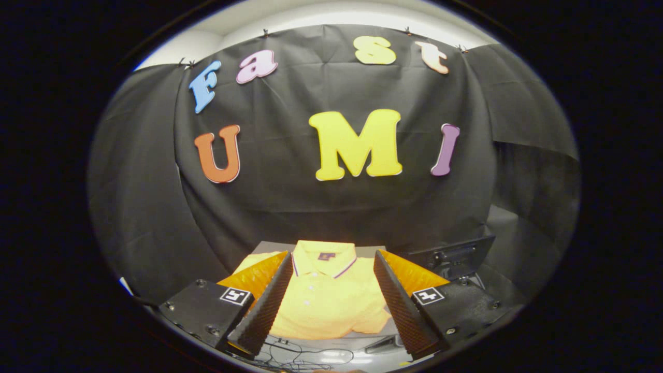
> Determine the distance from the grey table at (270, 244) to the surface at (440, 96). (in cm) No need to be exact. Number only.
101
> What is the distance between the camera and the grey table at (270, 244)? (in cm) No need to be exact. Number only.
50
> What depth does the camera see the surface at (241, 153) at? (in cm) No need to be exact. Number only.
67
